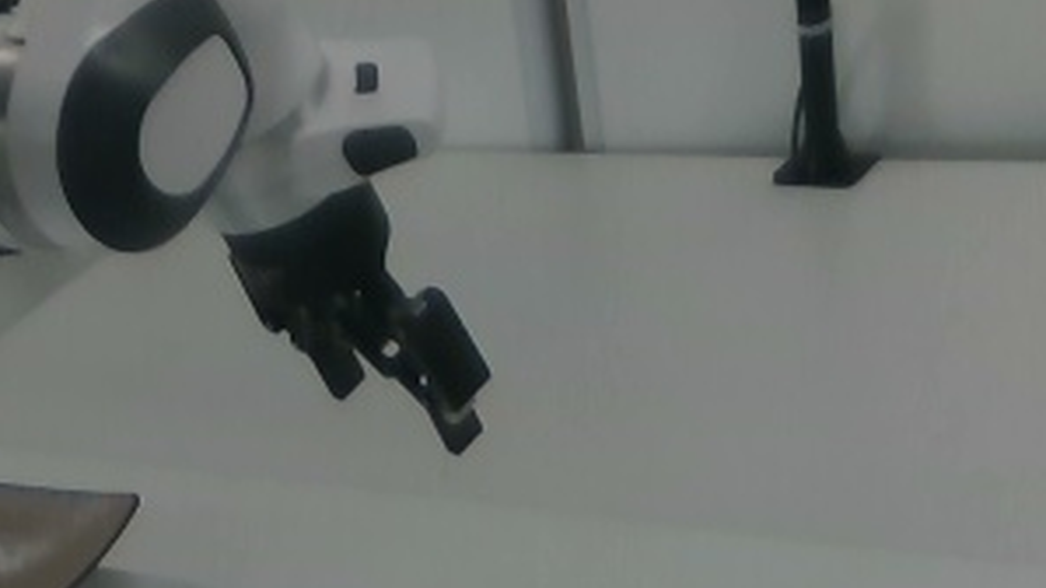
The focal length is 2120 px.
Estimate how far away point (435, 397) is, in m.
1.039
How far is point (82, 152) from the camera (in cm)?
83.1
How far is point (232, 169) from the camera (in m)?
0.937
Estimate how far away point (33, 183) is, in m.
0.842
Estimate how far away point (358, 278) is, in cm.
100.2
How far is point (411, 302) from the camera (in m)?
1.002
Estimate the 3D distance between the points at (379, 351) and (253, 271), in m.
0.076
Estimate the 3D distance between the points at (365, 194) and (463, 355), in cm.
9.0
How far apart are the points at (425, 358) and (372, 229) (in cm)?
6.5
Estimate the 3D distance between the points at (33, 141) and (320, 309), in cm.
24.6
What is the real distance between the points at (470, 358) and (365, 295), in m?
0.059
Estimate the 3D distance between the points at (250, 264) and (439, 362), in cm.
10.0
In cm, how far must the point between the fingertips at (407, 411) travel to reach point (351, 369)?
4.5
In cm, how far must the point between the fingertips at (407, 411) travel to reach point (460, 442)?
5.2
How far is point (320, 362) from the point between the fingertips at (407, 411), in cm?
5.3
